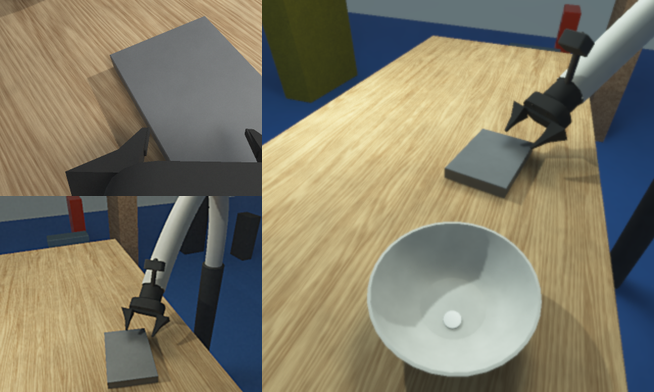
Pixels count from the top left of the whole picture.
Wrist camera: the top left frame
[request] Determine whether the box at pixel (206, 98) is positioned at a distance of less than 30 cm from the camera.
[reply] yes
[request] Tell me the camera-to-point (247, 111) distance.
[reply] 18.3 cm
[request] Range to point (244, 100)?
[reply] 18.8 cm
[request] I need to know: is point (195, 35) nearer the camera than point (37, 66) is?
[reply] yes
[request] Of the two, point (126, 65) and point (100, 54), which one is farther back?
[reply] point (100, 54)
